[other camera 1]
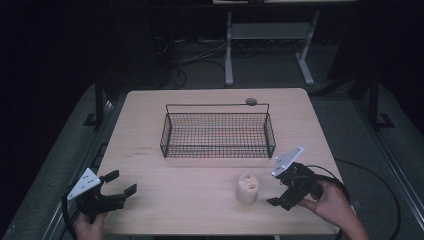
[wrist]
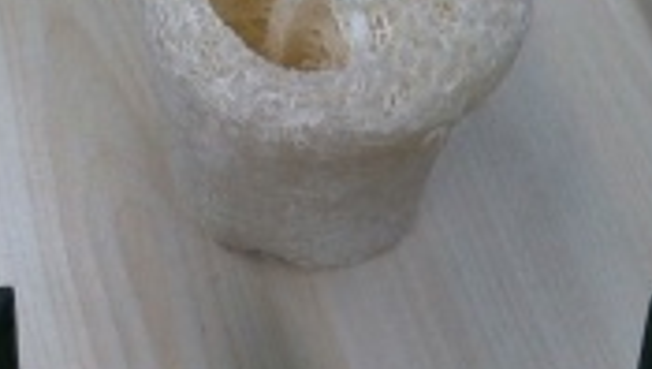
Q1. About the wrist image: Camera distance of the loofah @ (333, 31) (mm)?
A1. About 123 mm.

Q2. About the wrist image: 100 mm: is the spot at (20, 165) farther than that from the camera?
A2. Yep.

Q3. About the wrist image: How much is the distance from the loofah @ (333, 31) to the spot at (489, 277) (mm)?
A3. About 87 mm.

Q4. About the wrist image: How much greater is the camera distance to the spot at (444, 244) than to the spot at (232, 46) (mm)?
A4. About 74 mm.

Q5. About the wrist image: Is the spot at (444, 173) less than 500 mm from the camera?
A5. Yep.

